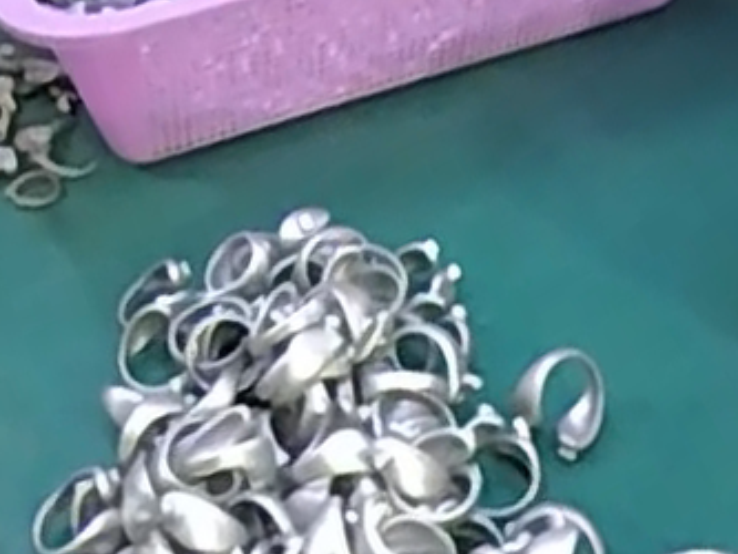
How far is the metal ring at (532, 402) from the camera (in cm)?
39.6
